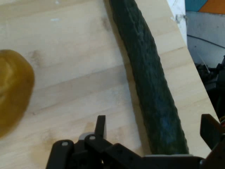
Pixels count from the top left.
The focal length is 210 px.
camera range to the cucumber located at (151, 88) (centimetres):
22.8
camera range to pixel (99, 91) (centimetres):
25.9
pixel (181, 22) observed depth (centimetres):
31.4
pixel (3, 141) camera range (centimetres):
23.5
